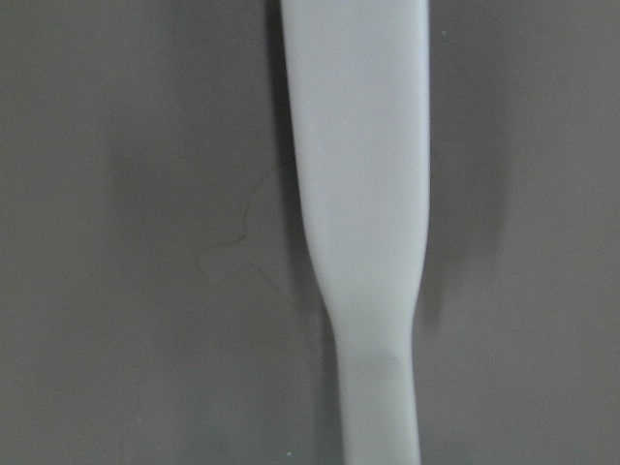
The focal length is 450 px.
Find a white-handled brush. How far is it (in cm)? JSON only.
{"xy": [356, 53], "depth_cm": 14.0}
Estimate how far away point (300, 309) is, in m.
0.199
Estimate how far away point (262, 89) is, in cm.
17.4
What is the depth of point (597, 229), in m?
0.195
